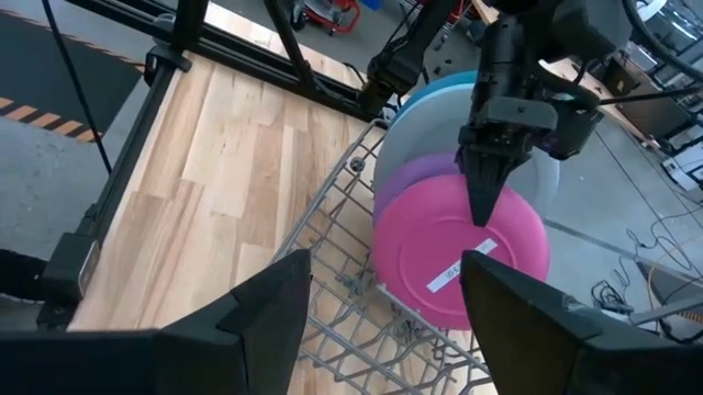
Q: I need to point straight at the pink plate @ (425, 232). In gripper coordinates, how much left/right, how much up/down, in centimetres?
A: right by 6.4 cm / down by 10.5 cm
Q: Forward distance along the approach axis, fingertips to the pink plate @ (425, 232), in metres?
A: 0.236 m
